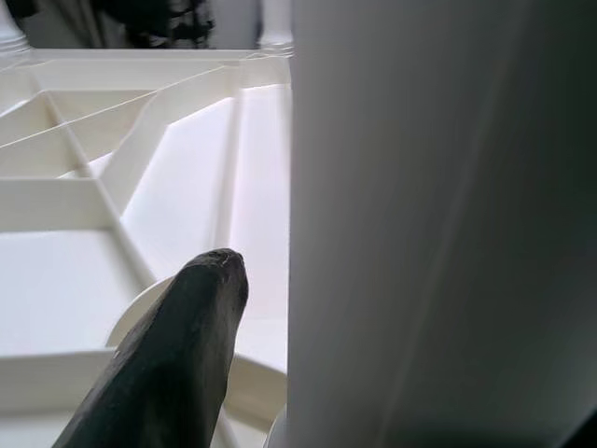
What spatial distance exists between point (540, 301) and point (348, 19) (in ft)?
0.157

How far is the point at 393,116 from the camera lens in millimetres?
54

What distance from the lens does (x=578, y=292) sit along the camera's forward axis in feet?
0.173

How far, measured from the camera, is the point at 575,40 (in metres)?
0.041

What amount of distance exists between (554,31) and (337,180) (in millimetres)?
33

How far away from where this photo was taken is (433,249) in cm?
5.5

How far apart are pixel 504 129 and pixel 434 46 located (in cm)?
1.4

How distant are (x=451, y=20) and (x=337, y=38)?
0.54 inches

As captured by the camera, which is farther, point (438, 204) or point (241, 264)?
point (241, 264)

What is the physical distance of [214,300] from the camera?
0.074 meters

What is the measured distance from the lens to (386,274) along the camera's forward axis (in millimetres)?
61

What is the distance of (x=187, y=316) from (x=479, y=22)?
0.062 meters

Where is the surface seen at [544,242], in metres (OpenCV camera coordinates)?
(0.033, 0.003, 0.050)

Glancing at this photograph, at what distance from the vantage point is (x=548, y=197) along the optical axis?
0.048m

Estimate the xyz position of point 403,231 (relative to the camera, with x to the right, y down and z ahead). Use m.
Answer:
(0.016, 0.002, 0.056)

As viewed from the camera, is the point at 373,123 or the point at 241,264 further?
the point at 241,264

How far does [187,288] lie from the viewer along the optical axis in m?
0.075

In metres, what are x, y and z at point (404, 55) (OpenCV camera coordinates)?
(0.014, -0.022, 0.051)

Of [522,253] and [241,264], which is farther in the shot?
[241,264]

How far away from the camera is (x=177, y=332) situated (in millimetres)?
64
